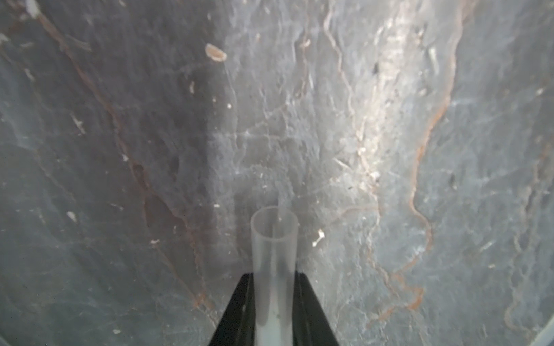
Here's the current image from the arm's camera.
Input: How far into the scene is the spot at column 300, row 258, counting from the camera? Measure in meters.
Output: about 0.100 meters
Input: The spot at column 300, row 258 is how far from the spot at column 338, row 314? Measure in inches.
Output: about 1.5 inches
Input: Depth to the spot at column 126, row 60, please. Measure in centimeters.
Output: about 6.7 centimeters
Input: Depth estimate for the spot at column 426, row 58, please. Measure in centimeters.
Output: about 6.6 centimeters
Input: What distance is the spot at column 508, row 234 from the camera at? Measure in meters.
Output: about 0.093 meters
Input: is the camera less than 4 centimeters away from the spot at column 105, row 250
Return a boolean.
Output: false
